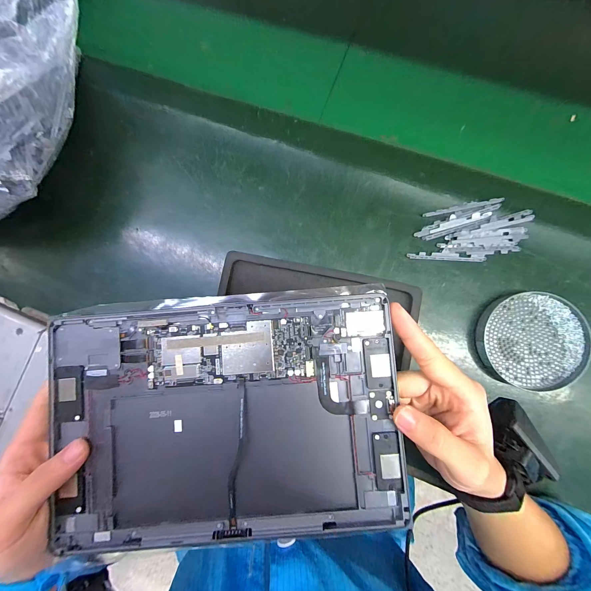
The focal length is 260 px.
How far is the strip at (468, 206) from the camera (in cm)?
33.1
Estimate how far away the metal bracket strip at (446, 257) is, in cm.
33.4
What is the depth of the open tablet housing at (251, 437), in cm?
19.9
